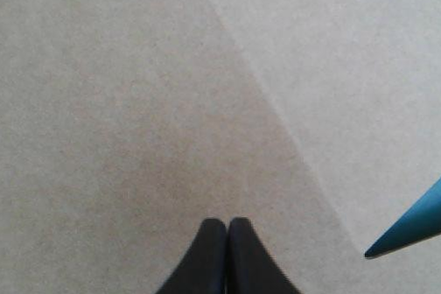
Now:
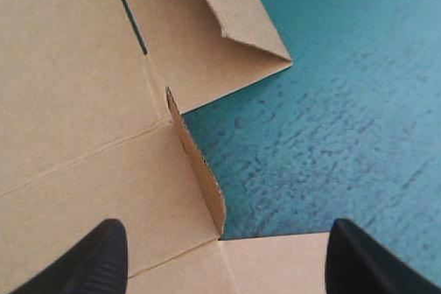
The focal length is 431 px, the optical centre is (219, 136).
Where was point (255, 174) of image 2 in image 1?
out of view
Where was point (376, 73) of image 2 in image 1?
out of view
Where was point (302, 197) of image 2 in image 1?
out of view
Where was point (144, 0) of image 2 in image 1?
out of view
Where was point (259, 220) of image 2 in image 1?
out of view
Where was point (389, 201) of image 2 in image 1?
out of view
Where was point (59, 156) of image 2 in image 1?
out of view
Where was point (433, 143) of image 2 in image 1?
out of view
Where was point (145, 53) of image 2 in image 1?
out of view
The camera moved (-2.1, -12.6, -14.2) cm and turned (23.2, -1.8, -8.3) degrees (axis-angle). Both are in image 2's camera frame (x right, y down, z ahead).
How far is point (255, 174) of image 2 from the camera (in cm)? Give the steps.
In image 1: out of view, so can't triangulate
Estimated depth ≈ 32.0 cm
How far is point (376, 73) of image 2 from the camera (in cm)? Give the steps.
In image 1: out of view, so can't triangulate
Estimated depth ≈ 32.8 cm
